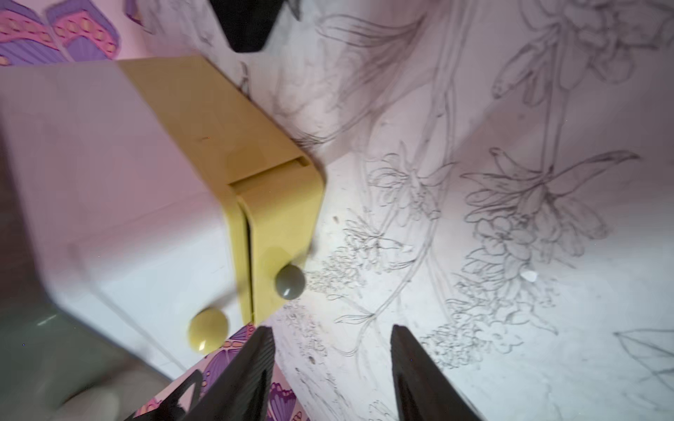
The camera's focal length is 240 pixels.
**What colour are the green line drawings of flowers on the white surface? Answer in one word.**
Grey

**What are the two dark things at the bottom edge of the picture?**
They look like the fingers of the gripper.

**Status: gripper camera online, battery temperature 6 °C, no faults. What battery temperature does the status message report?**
6 °C

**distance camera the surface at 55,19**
About 32.6 cm

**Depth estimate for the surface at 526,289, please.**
About 10.6 cm

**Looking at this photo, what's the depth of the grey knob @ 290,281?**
About 20.6 cm

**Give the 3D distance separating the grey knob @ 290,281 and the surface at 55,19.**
About 47.3 cm

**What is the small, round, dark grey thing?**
It is a knob on the front of a small yellow drawer.

